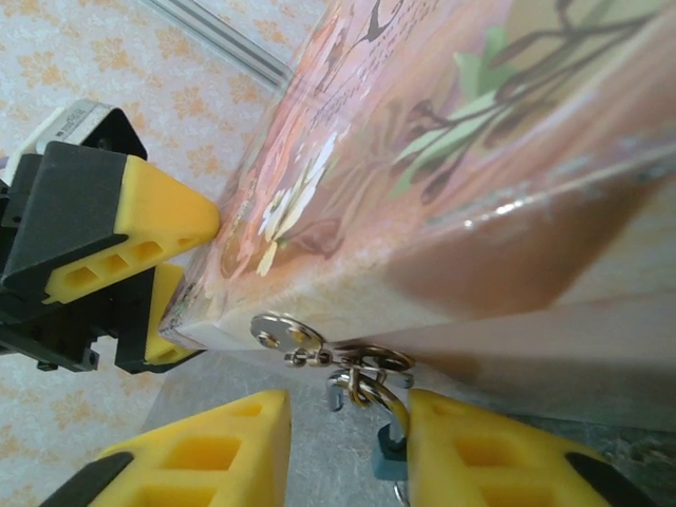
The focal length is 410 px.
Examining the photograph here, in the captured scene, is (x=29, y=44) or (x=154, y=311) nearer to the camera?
(x=154, y=311)

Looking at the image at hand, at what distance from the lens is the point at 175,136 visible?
65.6 centimetres

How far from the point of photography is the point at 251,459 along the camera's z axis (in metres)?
0.062

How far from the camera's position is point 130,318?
0.221m

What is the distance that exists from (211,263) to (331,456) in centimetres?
10.4

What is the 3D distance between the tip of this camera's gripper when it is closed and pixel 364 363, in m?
0.013

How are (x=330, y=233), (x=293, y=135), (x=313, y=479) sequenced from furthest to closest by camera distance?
(x=313, y=479) → (x=293, y=135) → (x=330, y=233)

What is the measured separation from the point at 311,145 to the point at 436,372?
0.199 feet

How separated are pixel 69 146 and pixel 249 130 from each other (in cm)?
57.7

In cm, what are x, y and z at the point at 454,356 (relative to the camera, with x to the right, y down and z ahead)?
(2.2, 2.1, 8.0)

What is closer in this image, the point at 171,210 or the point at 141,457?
the point at 141,457

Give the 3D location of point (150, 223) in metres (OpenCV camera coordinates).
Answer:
(-0.066, -0.009, 0.143)

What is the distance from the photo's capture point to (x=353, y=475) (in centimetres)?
16.3

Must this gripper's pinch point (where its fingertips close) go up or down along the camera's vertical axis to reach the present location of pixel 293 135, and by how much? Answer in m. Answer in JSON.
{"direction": "up", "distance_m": 0.069}

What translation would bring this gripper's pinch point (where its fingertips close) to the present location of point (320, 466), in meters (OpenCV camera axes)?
(-0.010, 0.062, 0.090)

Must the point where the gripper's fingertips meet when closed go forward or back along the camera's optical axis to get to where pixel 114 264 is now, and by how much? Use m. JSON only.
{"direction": "forward", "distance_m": 0.057}

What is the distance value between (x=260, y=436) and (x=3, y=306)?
0.394 feet

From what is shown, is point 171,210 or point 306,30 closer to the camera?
point 171,210

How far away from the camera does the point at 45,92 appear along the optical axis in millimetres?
583

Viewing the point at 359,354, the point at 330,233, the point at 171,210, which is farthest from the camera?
the point at 171,210

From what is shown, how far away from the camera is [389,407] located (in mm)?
86

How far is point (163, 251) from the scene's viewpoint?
6.04 inches

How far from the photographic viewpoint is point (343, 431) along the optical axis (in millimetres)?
181

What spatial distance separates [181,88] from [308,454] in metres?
0.631

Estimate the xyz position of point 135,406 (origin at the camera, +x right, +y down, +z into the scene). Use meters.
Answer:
(-0.324, 0.245, 0.642)

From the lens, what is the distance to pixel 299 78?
166 millimetres
